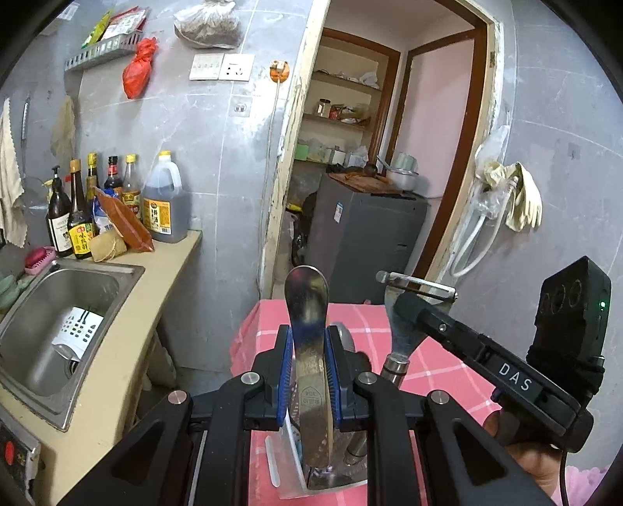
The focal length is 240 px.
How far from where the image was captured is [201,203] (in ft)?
2.126

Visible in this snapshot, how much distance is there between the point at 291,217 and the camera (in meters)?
1.742

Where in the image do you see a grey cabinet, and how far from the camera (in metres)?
(366, 241), 1.222 metres

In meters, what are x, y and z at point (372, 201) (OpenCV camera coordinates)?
(0.315, -0.342, 1.107)

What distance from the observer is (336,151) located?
5.741 feet

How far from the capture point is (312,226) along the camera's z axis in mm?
1599

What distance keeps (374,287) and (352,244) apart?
353 millimetres

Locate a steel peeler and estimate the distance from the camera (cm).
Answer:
[405,323], 15.3 cm

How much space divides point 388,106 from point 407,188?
35.81 inches

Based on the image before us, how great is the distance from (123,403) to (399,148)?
1962 millimetres

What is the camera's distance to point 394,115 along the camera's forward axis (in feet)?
5.020

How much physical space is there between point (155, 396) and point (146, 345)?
80.9cm

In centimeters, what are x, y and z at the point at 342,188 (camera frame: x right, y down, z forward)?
(17.7, -42.2, 117.7)

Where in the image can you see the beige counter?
(117, 350)

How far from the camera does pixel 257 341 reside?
399 millimetres

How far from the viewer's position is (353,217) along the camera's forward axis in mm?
1134

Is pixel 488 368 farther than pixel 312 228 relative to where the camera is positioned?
No

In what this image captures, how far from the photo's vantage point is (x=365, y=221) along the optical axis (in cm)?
115.7

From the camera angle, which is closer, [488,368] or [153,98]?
[488,368]

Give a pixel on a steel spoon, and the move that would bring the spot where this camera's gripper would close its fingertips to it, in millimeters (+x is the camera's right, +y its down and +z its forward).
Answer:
(308, 296), offset (0, -22, -8)

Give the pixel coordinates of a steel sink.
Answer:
(58, 323)

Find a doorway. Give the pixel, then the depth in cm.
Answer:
(370,156), 177.4 cm

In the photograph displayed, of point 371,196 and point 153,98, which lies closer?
point 153,98
